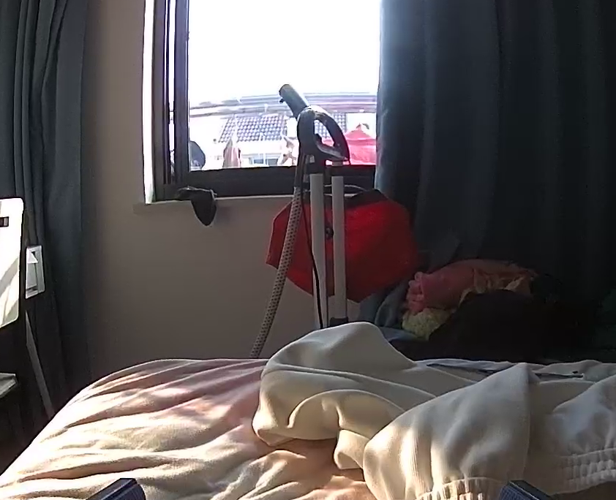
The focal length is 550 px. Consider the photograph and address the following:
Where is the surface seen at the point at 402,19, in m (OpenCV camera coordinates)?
(0.293, -0.764, 1.658)

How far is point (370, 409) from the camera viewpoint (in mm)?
515

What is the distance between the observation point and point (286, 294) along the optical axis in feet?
5.89

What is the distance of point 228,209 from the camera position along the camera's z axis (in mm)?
1829

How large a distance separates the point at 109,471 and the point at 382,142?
1.39 m

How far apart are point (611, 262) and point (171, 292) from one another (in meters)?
1.52

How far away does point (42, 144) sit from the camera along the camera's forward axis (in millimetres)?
1782

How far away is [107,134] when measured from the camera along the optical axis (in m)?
1.85

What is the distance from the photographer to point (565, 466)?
0.38 meters

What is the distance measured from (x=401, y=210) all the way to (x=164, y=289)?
887 mm

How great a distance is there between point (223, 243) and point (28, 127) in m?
0.83

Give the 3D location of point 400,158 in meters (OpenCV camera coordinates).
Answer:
(0.283, -0.291, 1.676)

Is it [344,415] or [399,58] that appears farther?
[399,58]

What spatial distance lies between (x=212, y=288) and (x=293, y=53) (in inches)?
34.69

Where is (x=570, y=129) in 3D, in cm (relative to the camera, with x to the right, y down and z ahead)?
(85.8, -43.4, 165.3)

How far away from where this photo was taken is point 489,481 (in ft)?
1.16

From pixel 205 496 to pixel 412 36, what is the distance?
1578 millimetres

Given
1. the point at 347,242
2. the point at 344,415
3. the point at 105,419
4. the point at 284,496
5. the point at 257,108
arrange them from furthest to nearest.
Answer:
the point at 257,108, the point at 347,242, the point at 105,419, the point at 344,415, the point at 284,496

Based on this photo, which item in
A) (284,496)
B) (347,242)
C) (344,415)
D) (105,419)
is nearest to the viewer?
(284,496)

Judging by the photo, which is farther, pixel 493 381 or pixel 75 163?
pixel 75 163

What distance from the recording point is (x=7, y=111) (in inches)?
67.34

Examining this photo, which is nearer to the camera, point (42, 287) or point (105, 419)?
point (105, 419)

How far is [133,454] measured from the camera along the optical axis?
1.637ft
